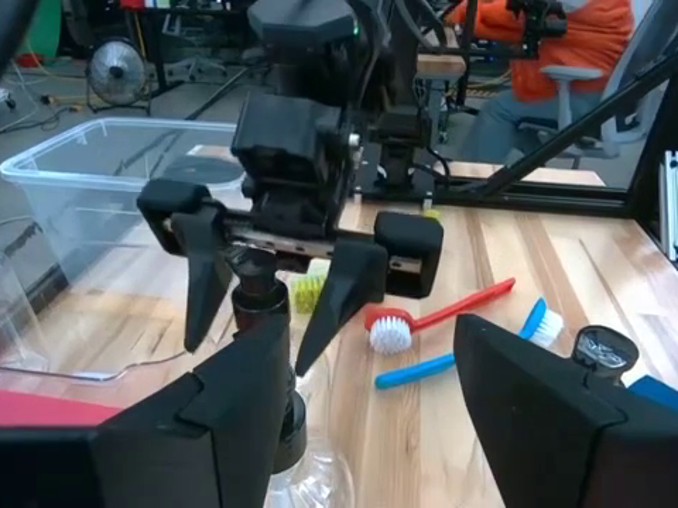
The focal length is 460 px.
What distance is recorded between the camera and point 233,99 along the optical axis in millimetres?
3833

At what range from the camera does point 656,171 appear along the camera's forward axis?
2.034 ft

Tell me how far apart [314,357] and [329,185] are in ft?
0.32

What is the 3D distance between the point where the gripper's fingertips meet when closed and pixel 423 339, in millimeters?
356

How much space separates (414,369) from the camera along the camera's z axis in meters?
0.40

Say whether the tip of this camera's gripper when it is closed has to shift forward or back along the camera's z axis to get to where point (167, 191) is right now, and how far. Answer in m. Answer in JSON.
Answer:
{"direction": "forward", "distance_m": 0.168}

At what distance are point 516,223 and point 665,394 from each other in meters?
0.33

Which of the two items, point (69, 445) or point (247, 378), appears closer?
point (69, 445)

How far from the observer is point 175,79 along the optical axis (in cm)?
407.0

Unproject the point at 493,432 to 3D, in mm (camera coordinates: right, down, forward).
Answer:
(29, 34, 86)

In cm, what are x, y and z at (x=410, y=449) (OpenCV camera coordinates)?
(5.5, 15.1, 35.1)

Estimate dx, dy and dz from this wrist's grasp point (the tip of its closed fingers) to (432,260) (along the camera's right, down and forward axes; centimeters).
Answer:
(4.4, -1.6, 14.8)

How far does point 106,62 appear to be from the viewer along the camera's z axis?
3410 mm

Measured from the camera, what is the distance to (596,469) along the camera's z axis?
58mm

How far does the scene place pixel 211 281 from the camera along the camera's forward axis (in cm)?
26.1

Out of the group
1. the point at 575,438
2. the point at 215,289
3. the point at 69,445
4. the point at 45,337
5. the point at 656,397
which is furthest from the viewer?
the point at 45,337

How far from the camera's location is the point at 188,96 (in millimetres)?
3872

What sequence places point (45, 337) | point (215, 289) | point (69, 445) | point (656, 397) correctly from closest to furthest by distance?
point (69, 445)
point (215, 289)
point (656, 397)
point (45, 337)

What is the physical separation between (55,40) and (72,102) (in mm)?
1087

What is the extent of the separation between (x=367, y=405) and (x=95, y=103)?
4173mm

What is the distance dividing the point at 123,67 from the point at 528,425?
4.02 meters

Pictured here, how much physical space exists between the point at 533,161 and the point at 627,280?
0.685ft

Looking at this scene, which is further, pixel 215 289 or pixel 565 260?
pixel 565 260

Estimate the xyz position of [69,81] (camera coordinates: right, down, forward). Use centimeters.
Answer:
(-251.2, -161.3, 421.7)

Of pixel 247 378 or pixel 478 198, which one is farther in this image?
pixel 478 198

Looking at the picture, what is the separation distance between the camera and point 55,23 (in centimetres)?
430.9

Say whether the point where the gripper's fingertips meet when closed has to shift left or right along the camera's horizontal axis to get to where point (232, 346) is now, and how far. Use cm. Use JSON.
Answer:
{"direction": "left", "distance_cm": 2.9}
